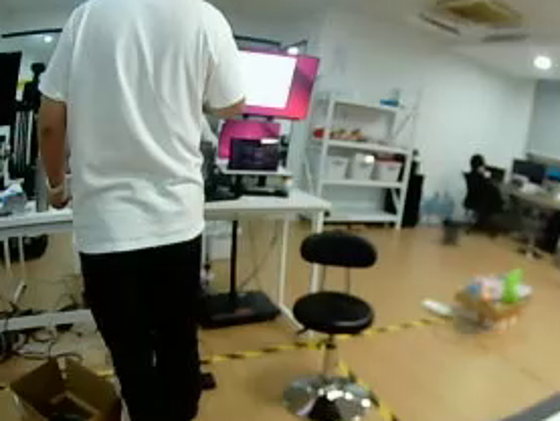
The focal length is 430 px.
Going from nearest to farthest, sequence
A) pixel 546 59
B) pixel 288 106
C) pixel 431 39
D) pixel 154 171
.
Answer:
pixel 154 171 < pixel 288 106 < pixel 546 59 < pixel 431 39

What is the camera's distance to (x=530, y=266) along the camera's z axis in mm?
3973

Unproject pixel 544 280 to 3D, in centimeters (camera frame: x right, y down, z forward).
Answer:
(252.2, 61.6, 351.3)

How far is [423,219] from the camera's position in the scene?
539.5cm

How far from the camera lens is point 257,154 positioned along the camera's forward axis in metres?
2.126

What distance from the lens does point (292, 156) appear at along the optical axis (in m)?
4.920

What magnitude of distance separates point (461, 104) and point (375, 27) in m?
1.573

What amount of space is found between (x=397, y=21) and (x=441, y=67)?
0.873 m

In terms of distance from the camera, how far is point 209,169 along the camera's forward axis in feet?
7.168

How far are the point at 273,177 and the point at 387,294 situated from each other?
1.334 m

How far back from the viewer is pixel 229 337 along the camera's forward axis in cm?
222.7

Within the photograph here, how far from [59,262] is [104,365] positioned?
3.638 feet

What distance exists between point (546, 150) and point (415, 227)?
2208mm

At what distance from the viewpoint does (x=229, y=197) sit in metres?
2.026

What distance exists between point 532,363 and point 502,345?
0.815 ft

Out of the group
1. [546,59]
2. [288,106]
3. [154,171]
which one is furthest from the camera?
[546,59]

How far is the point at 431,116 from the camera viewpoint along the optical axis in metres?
5.122

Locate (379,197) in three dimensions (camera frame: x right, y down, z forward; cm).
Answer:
(120.0, -16.7, 516.4)

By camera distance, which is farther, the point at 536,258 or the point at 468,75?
the point at 468,75

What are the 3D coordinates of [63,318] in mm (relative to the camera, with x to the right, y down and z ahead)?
(-1199, 480, 2051)

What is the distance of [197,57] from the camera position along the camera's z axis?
39.50 inches

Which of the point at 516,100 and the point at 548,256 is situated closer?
the point at 548,256

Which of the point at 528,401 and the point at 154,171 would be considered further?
the point at 528,401
